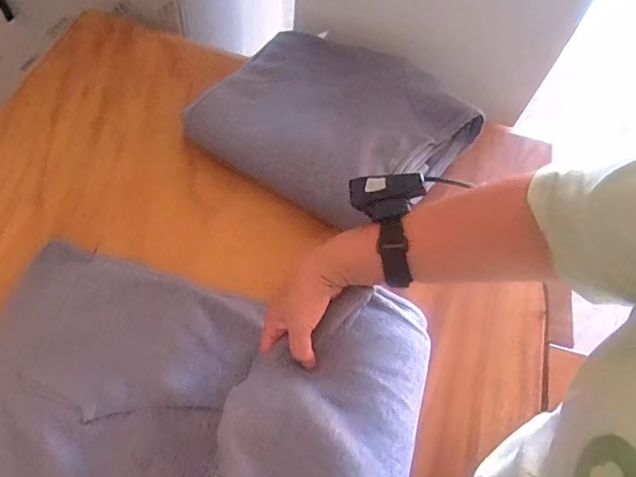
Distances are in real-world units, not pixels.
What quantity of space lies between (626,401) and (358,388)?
0.721ft

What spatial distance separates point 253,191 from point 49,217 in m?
0.25

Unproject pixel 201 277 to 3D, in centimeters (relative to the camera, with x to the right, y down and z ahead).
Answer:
(-14.5, 4.8, 58.6)

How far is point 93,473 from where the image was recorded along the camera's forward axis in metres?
0.45

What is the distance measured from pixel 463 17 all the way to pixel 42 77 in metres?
0.61

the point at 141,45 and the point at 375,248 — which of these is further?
the point at 141,45

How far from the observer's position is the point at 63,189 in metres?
0.60

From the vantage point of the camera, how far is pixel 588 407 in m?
0.31

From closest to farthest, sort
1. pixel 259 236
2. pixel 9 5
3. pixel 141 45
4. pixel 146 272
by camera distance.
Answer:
pixel 146 272 → pixel 259 236 → pixel 141 45 → pixel 9 5

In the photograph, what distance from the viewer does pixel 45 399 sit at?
18.37 inches

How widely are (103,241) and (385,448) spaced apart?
1.324 ft

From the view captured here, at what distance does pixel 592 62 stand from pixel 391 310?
494 mm

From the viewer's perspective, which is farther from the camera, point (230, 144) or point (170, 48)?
point (170, 48)

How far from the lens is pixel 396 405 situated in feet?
1.45

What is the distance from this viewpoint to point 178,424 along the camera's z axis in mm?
475

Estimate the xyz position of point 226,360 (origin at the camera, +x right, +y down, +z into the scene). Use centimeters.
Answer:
(-9.7, 13.0, 50.3)

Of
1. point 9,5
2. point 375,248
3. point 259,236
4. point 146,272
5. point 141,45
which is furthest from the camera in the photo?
point 9,5

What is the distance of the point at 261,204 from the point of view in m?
0.61

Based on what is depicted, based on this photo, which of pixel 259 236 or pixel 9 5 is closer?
pixel 259 236

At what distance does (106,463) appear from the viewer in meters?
0.45

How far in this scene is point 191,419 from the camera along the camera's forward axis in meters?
0.48

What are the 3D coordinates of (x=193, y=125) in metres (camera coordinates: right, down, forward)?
(-0.158, -0.144, 0.600)

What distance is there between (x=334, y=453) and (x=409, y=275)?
0.17 meters
